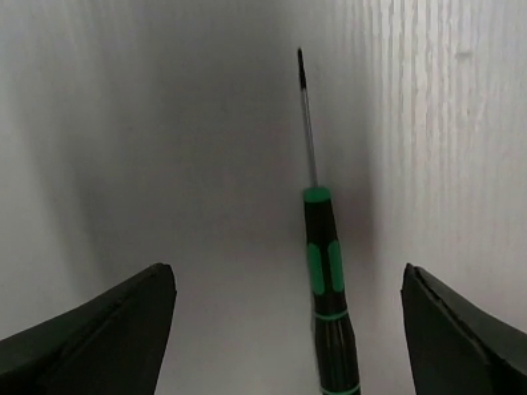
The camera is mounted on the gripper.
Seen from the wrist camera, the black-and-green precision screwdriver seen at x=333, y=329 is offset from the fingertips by 1.6 centimeters to the right.
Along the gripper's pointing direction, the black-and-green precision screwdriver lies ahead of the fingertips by 1.4 centimeters.
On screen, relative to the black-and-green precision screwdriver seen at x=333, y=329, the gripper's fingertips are higher.
